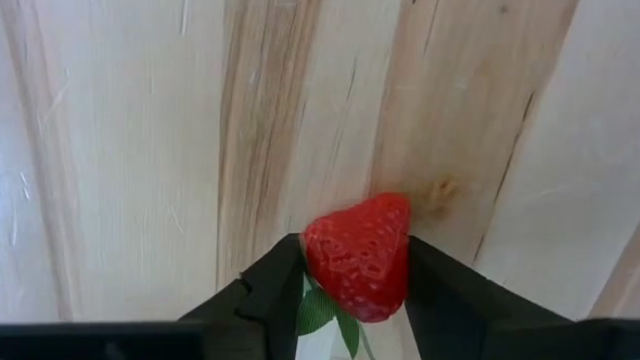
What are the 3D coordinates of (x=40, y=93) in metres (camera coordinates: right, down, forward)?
(-0.080, -0.025, 0.100)

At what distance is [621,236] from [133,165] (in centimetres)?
16.1

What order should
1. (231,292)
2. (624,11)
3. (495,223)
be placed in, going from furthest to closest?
(495,223)
(624,11)
(231,292)

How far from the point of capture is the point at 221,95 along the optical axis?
0.100 meters

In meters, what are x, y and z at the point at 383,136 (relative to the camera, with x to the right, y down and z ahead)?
(0.019, -0.013, 0.104)

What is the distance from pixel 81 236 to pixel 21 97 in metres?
0.047

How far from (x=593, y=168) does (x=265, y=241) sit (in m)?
0.106

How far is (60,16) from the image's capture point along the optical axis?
93mm

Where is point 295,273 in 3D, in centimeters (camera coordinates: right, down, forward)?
(-0.6, 2.3, 8.4)

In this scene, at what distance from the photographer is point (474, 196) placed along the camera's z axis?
111 millimetres

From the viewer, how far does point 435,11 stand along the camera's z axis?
0.302 feet

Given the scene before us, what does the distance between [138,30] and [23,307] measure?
0.367 feet

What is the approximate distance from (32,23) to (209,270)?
0.286 ft

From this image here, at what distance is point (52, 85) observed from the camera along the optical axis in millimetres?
99

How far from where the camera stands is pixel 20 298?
0.414 feet

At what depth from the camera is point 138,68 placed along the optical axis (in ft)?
0.321

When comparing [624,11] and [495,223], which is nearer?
[624,11]

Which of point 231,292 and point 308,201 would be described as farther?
point 308,201

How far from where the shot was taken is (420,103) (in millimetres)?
100

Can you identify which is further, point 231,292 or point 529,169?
point 529,169

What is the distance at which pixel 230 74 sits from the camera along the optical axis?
9.8 centimetres

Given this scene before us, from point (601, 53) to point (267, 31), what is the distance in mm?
90

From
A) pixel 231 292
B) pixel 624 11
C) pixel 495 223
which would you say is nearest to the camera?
pixel 231 292
